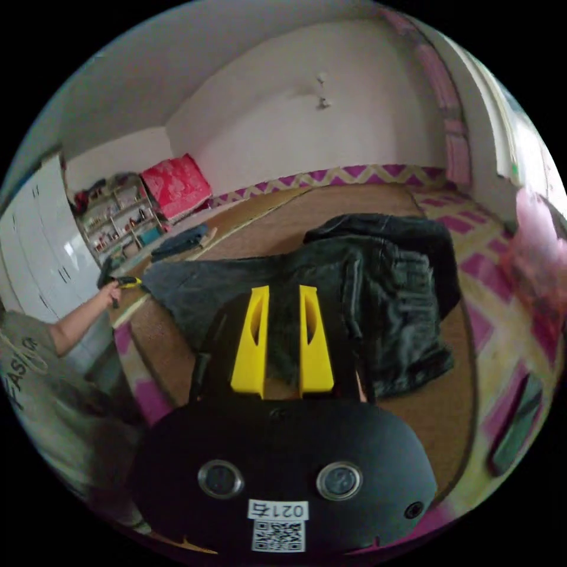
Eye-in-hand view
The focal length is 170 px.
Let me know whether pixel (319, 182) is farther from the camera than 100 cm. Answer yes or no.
Yes
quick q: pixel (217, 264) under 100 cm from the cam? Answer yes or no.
Yes
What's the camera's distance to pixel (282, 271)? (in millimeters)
About 513 mm
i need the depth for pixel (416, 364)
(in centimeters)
About 19.7 cm
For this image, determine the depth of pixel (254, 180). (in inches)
About 88.9 in
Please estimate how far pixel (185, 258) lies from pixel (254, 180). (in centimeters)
About 205.0 cm
